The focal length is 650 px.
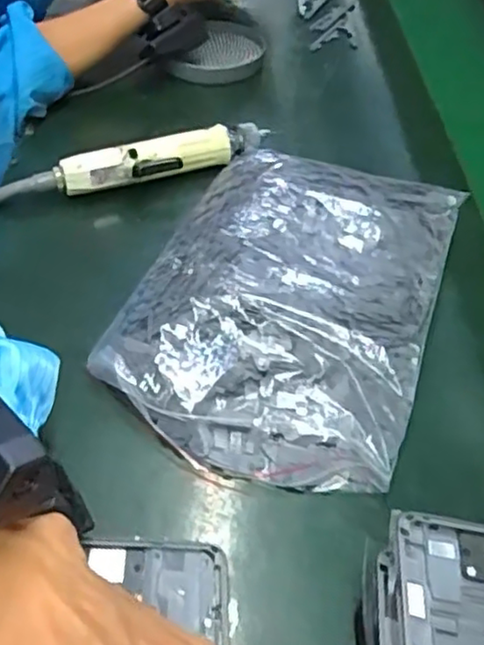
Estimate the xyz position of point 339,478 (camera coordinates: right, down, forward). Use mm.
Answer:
(50, 80, 374)

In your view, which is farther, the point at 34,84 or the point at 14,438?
the point at 34,84

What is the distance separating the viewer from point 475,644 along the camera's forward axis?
281 mm

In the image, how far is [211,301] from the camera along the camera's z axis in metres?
0.410

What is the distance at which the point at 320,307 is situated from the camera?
42.2cm

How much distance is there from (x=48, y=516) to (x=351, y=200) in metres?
0.324

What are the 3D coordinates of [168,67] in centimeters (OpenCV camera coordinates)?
(-7.7, -27.1, 65.4)

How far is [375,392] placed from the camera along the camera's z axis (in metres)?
0.398

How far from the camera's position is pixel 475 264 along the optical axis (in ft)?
1.605

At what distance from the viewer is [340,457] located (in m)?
0.378

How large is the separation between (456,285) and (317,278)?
0.327 feet

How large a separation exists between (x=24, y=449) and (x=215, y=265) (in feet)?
0.765

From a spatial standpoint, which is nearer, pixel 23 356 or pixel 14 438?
pixel 14 438

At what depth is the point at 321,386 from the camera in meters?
0.398

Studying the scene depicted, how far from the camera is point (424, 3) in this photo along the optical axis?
3.271 ft

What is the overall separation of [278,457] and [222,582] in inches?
3.46

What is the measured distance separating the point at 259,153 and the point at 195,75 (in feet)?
0.586

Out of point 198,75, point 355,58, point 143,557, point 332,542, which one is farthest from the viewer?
point 355,58

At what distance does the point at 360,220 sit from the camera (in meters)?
0.478

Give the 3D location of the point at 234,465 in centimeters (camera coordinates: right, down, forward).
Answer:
(-0.6, 7.6, 37.5)

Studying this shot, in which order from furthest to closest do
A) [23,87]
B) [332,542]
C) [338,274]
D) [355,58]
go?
[355,58] > [23,87] > [338,274] > [332,542]

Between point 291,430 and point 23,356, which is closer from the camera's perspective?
point 23,356

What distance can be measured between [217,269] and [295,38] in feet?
1.455
